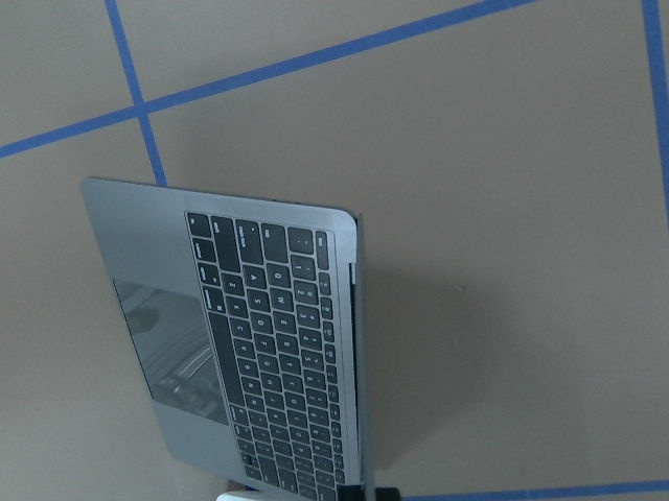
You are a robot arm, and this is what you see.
How far from the camera would you say the point at x=178, y=173 is? 0.433 m
Compared with the point at x=13, y=423, is the point at x=279, y=396 farther from the camera? Return a boolean. False
Report the depth value at the point at x=184, y=302. 0.336 m
How far from the camera would you say the point at x=255, y=71 is? 0.398 m
What's the z-distance of the point at x=651, y=104 from the camera? 0.342 m
From where this photo was taken, how far away is the point at x=83, y=86? 0.434 m
